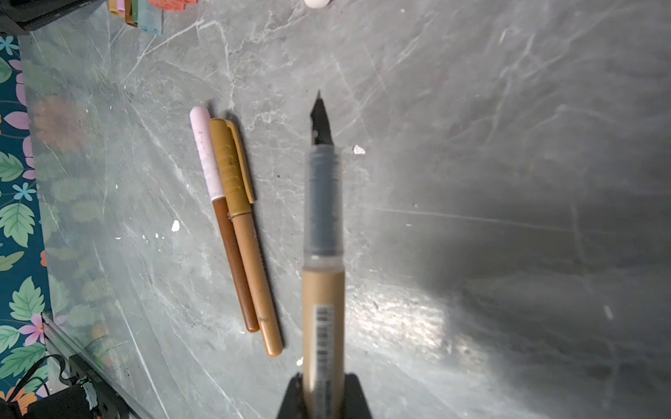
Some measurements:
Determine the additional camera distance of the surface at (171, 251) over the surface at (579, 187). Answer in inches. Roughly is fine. 6 inches.
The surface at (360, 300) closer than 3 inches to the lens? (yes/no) No.
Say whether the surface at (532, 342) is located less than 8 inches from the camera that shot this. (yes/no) Yes.
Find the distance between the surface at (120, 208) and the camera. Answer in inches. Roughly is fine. 12 inches.
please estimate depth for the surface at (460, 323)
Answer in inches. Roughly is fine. 5 inches.
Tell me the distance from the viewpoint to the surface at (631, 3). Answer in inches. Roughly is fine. 3 inches.
